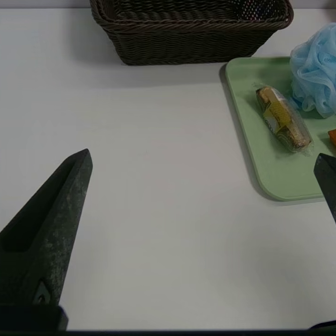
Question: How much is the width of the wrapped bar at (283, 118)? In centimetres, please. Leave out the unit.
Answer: 4.3

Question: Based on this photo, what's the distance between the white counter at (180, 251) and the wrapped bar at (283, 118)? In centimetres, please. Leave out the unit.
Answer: 23.6

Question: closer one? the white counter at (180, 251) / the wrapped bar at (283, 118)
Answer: white counter

